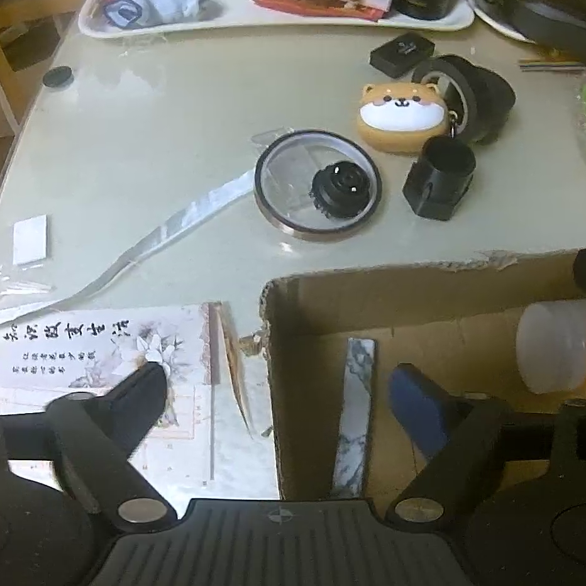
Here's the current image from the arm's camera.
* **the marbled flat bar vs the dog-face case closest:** The marbled flat bar
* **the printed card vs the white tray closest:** The printed card
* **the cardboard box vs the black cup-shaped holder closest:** The cardboard box
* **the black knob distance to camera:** 30.4 cm
